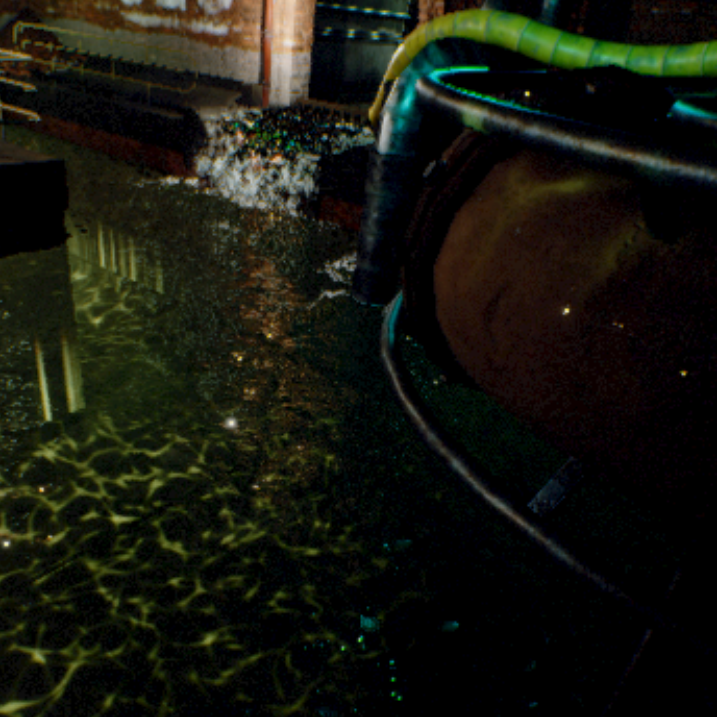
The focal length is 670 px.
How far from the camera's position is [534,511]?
206 centimetres

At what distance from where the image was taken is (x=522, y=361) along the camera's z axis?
2.09 metres

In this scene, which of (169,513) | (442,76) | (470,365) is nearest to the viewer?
(470,365)

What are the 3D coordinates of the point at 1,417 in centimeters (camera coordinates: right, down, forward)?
(-589, 101, 1066)

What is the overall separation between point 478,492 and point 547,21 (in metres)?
10.9

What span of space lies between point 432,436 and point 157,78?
18.4 meters

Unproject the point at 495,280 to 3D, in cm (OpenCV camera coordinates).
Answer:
(43, -23, 218)

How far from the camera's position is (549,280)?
1990 millimetres

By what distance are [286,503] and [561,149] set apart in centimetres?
1069

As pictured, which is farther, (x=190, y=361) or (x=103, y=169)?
(x=103, y=169)

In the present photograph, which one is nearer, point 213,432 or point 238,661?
point 238,661

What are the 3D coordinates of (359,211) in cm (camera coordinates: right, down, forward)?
(-1, -268, 1307)

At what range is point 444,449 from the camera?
2361 mm

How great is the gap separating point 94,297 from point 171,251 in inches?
117

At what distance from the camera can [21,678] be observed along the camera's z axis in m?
7.92

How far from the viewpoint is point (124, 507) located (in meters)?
10.8

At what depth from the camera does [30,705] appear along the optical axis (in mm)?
7604

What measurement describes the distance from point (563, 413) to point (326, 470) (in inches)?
426

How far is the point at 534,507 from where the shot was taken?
6.78 feet

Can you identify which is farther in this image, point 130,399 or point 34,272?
point 130,399

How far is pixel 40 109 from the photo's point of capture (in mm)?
18187

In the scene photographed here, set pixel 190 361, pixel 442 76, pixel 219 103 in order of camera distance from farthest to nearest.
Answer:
pixel 219 103
pixel 190 361
pixel 442 76

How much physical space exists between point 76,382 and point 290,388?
4.56m
